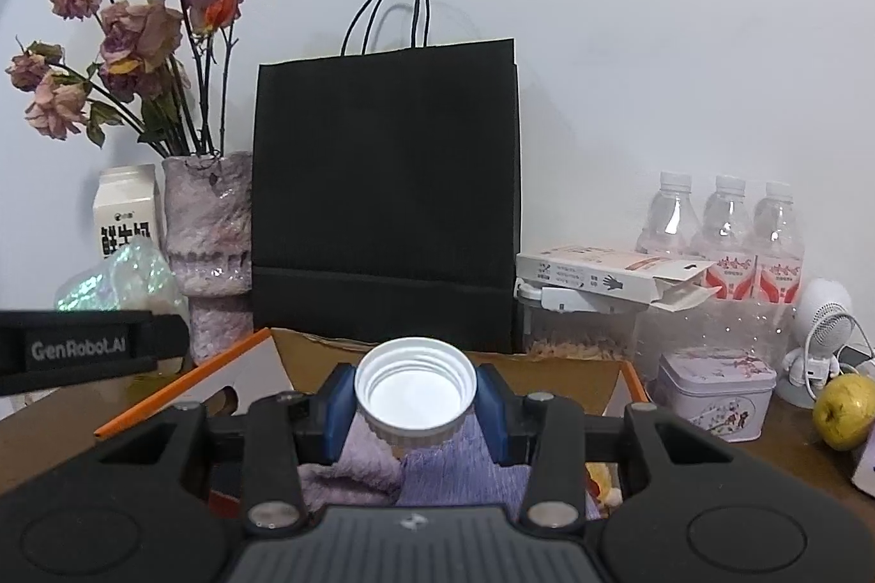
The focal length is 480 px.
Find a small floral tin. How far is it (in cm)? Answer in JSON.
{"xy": [715, 391], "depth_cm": 32.4}
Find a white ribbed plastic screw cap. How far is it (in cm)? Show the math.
Pixel: (415, 394)
Edges: (361, 409), (477, 373)
Apparent span = √((477 − 361)² + (409 − 373)²) = 121 px
True span ≈ 3.6 cm
Depth = focal length × true span / apparent span = 480 × 3.6 / 121 = 14.3 cm
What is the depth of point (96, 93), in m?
0.44
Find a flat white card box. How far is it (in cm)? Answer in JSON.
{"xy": [607, 279], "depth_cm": 34.1}
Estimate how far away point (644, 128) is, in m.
0.43
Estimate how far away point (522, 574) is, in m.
0.04
